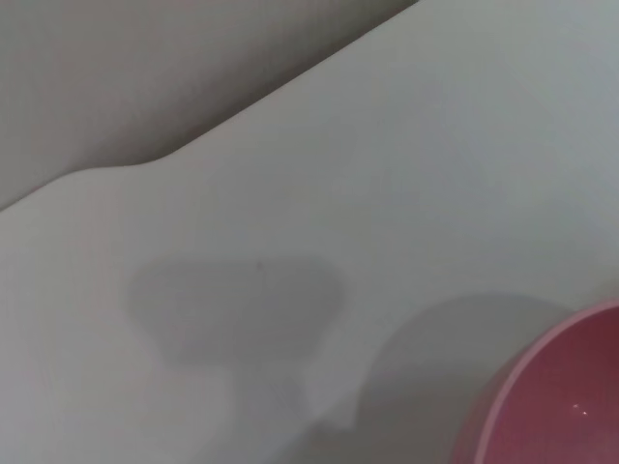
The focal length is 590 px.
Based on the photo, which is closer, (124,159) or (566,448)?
(566,448)

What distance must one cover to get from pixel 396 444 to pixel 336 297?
0.072 meters

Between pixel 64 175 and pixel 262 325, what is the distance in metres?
0.142

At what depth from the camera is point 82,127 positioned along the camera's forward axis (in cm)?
30.9

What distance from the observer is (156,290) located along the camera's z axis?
291 mm

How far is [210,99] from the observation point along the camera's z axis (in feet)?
1.162

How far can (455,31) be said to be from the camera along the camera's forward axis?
361mm

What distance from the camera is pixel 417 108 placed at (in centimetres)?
33.6

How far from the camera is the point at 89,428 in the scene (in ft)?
0.863

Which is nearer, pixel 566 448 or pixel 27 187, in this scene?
pixel 566 448

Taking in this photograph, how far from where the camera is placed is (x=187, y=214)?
31.0 centimetres

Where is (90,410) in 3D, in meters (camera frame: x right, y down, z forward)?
(-0.095, 0.079, 0.267)

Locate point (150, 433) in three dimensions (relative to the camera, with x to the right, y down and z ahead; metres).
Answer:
(-0.067, 0.088, 0.261)

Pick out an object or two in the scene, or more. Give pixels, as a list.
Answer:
- bowl (562, 396)

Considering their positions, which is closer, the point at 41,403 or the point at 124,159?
the point at 41,403

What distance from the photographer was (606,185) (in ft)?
1.020

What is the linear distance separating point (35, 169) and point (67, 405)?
12.4cm
